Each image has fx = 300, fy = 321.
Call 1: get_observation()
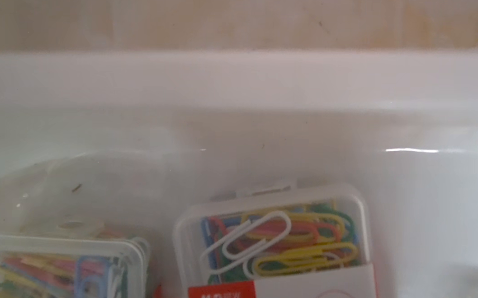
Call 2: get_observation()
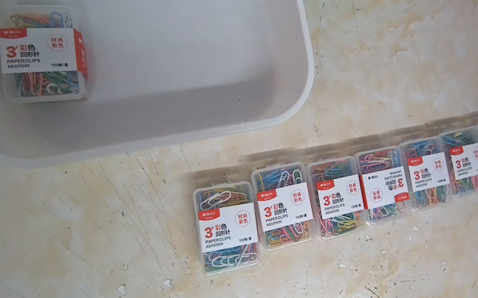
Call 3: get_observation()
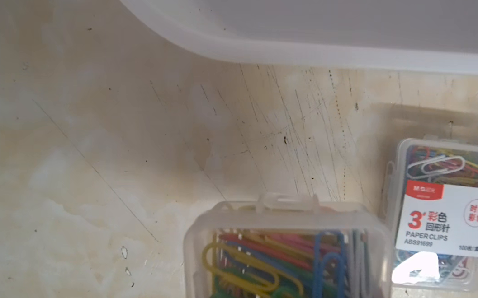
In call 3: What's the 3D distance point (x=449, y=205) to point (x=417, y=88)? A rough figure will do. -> 6 centimeters.
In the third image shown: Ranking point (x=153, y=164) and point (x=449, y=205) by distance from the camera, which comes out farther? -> Point (x=153, y=164).
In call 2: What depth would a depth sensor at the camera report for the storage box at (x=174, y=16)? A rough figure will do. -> 30 centimeters.
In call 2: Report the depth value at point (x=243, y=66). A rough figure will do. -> 30 centimeters.
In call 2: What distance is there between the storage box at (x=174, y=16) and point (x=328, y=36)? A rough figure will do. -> 16 centimeters.
